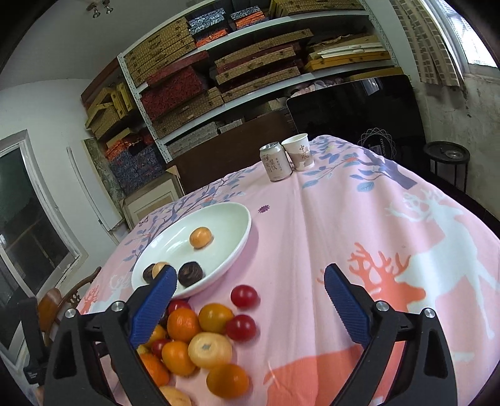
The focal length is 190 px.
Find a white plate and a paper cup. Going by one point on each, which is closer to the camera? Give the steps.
White plate: at (231, 215), depth ≈ 38.2 cm
Paper cup: at (299, 151), depth ≈ 44.6 cm
Comparison: 38.2 < 44.6
Closer to the camera: white plate
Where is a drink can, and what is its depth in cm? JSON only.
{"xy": [275, 162], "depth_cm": 46.1}
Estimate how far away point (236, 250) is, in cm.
24.9
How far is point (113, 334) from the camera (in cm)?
4.6
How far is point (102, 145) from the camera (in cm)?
129.5
